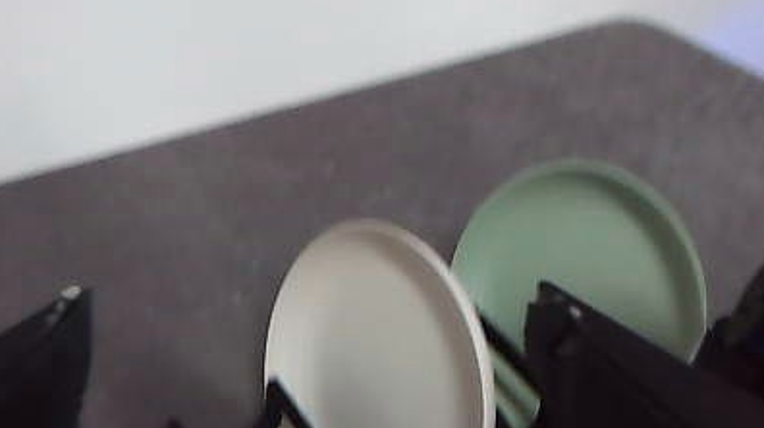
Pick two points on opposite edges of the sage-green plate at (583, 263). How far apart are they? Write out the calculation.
True size ≈ 17.9 cm
Edges: (456, 249), (699, 263)
Size in the image = √((699 - 456)² + (263 - 249)²) = 243 px
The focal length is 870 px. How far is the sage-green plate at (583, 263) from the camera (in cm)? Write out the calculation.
Depth = focal length × true size / size in the image = 870 × 17.9 / 243 = 64.1 cm
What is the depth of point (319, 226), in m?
0.837
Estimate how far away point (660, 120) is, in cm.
100.8
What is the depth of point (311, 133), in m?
0.973
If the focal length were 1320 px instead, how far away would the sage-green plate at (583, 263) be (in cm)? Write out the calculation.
Depth = focal length × true size / size in the image = 1320 × 17.9 / 243 = 97.2 cm
